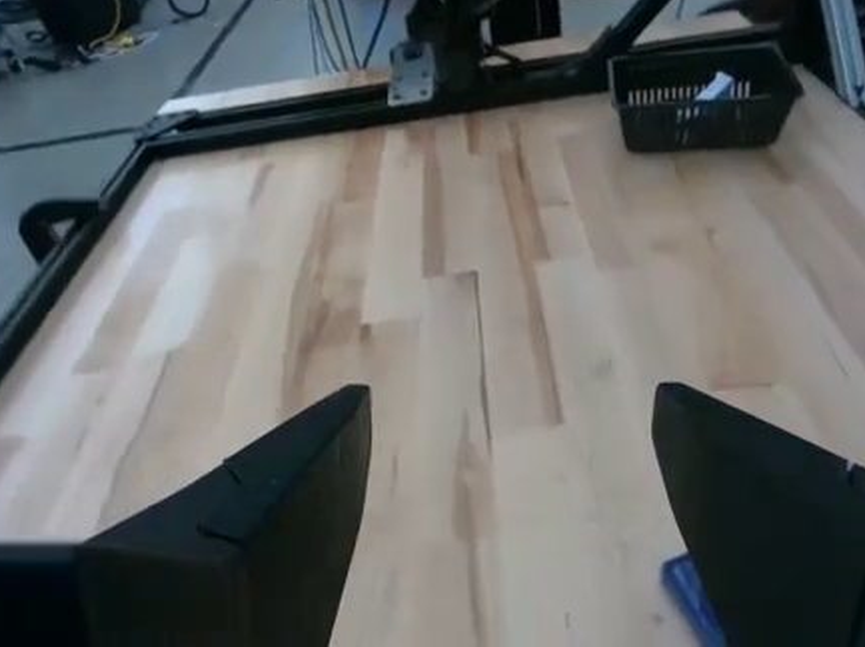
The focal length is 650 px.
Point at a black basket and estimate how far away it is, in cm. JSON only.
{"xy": [672, 120], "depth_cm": 56.1}
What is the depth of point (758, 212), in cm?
49.8
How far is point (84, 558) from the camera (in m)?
0.037
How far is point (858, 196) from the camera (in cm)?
49.5
